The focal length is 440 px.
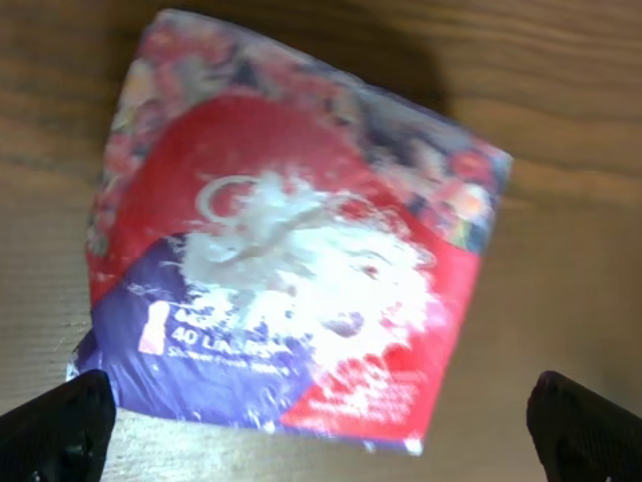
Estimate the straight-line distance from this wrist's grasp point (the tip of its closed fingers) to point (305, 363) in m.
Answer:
0.043

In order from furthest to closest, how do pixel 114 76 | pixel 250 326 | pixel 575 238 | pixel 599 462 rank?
pixel 575 238, pixel 114 76, pixel 250 326, pixel 599 462

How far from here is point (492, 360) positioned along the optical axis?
0.239 m

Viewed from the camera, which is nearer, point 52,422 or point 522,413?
point 52,422

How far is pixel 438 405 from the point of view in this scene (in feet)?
0.773

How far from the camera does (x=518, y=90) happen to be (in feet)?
0.676

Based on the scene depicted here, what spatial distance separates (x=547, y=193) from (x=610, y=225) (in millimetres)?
51

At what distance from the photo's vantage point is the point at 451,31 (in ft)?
0.623

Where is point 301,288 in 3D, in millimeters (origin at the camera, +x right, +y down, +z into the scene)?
(-6, 14, 130)

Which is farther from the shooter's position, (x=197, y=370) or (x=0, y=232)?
(x=0, y=232)

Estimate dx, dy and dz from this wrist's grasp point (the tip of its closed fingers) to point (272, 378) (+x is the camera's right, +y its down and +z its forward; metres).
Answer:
(-0.014, 0.009, 0.039)

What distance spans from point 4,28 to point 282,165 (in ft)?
0.361

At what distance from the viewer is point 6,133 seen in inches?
5.90

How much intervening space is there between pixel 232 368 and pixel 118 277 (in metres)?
0.042

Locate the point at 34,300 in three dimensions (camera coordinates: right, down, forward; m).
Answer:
(-0.110, 0.023, 0.164)

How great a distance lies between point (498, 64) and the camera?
0.200 m

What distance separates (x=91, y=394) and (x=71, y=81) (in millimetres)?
116

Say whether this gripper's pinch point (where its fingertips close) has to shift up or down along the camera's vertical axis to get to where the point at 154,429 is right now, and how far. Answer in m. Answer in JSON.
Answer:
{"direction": "down", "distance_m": 0.048}

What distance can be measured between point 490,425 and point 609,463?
200 mm

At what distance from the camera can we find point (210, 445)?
199 mm

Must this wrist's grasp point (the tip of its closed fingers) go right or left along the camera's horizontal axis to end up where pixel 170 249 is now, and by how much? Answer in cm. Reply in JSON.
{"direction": "left", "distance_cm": 3.9}

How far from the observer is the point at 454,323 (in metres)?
0.154

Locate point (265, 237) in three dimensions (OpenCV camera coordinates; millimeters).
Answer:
(-16, -1, 122)

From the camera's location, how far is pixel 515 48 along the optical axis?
20.1 centimetres

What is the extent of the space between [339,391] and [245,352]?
0.035 metres

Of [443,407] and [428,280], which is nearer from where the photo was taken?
[428,280]

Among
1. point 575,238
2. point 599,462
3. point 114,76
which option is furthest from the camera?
point 575,238
